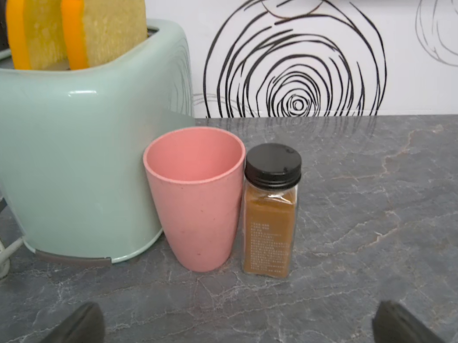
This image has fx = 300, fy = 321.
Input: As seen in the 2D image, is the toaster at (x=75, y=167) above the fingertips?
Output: Yes.
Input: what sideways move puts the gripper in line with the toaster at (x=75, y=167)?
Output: 11.5 cm to the left or so.
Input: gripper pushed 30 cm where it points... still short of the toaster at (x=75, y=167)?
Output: no
